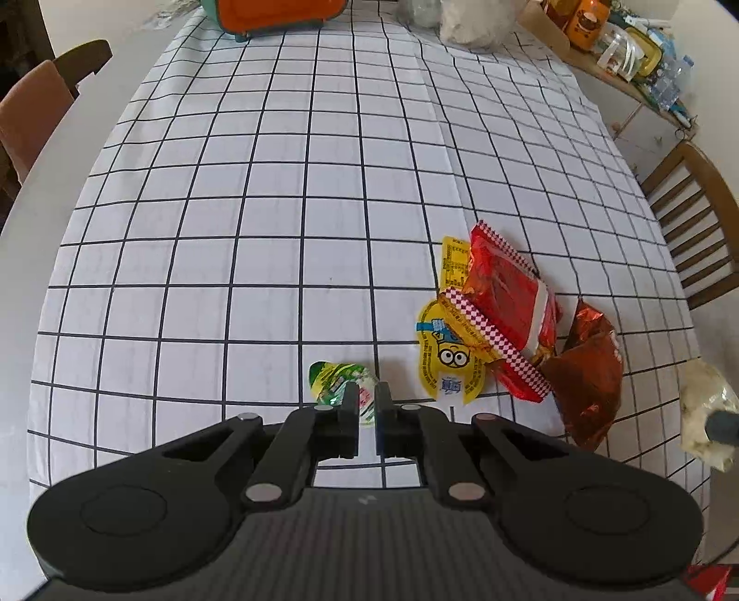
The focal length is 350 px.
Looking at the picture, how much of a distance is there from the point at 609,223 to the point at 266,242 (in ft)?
1.182

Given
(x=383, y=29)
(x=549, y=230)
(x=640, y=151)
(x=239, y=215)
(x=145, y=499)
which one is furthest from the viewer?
(x=640, y=151)

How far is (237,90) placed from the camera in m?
0.297

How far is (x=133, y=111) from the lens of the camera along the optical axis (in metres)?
0.269

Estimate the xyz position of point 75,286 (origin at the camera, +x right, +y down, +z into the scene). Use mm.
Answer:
(-224, -17, 197)

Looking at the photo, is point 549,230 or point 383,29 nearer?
point 549,230

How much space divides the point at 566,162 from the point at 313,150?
0.297m

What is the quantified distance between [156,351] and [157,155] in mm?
184

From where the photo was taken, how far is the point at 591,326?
0.214 meters

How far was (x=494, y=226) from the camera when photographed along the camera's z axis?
276mm

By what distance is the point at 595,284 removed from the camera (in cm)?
27.4

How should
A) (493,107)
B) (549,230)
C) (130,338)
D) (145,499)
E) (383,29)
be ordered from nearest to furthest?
(145,499), (130,338), (549,230), (493,107), (383,29)

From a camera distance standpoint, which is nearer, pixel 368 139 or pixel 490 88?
pixel 368 139

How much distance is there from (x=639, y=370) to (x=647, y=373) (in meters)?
0.016

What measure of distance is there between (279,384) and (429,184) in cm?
20.2

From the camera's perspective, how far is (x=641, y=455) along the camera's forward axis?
0.218m

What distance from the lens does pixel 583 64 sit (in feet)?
1.582

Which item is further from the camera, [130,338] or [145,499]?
[130,338]

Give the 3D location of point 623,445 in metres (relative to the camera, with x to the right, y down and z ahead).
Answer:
(0.222, 0.118, 0.219)

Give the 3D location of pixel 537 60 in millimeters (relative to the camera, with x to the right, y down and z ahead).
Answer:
(320, -460, 459)

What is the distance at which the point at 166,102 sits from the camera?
27.9 cm

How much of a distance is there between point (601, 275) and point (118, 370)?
1.350 ft

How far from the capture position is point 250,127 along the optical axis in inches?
10.91
